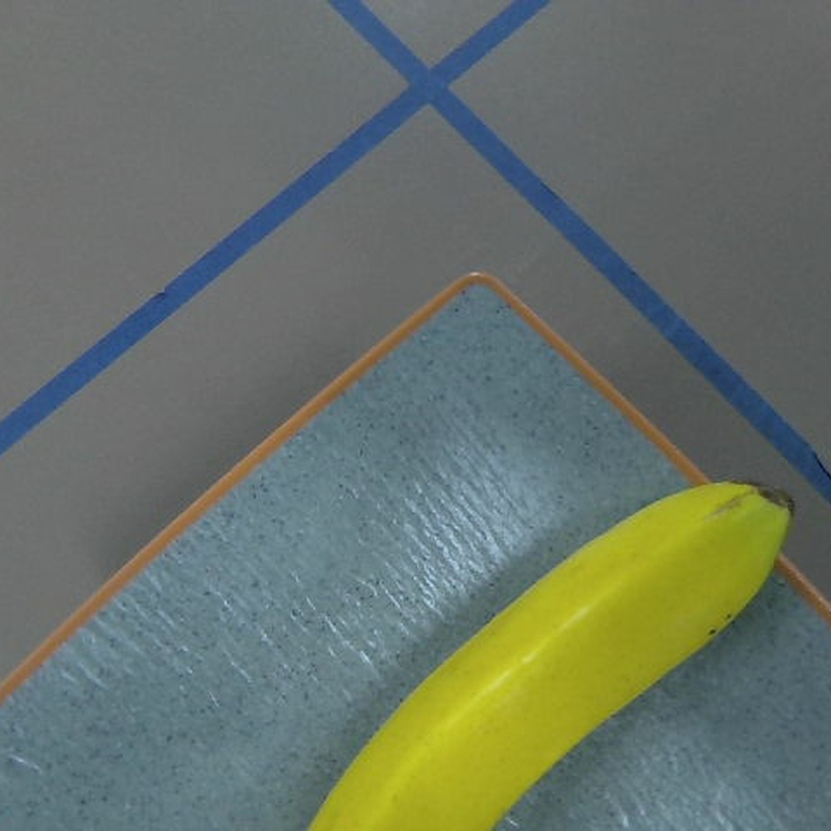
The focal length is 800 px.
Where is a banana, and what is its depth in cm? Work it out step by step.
Location: (650, 589)
Edge pixels: (504, 611), (600, 723)
Span in the image = √((600 - 504)² + (723 - 611)²) = 148 px
Actual span ≈ 3.9 cm
Depth = focal length · actual span / span in the image = 800 · 3.9 / 148 = 21.1 cm
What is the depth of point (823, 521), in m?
0.292
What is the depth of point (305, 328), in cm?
30.4
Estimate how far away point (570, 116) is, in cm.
32.0
